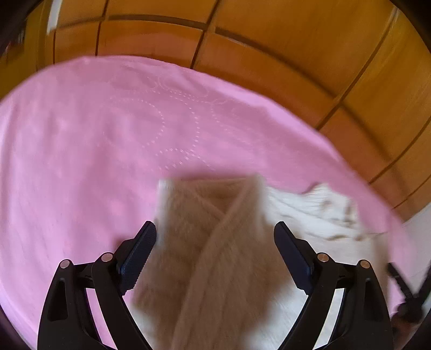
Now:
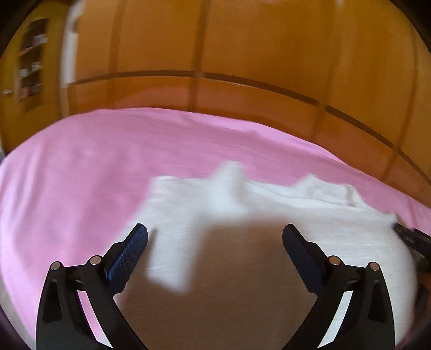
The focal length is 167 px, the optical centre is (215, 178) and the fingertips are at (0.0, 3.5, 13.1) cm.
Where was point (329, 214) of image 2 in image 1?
[330, 232]
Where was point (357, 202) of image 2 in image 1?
[355, 222]
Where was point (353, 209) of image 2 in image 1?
[350, 230]
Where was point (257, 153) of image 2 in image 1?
[270, 144]
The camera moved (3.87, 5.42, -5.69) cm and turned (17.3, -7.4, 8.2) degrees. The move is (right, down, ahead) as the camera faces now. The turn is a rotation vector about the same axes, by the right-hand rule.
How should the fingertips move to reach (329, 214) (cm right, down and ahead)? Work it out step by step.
Match in image 1: (330, 232)
Lens distortion: too large to triangulate
Depth by eye ≈ 18.9 cm
Right of the camera ≈ 15.8 cm
Down from the camera ≈ 5.0 cm
Offset = (right, down, depth) - fingertips = (15.8, 5.0, 18.9) - (0.0, 3.5, 13.1) = (15.8, 1.5, 5.8) cm
If I closed now, would that point be between the fingertips? no
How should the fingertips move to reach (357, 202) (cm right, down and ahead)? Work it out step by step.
Match in image 1: (355, 222)
Lens distortion: too large to triangulate
Depth by eye ≈ 20.5 cm
Right of the camera ≈ 24.2 cm
Down from the camera ≈ 4.1 cm
Offset = (right, down, depth) - fingertips = (24.2, 4.1, 20.5) - (0.0, 3.5, 13.1) = (24.2, 0.6, 7.4) cm
If I closed now, would that point be between the fingertips? no
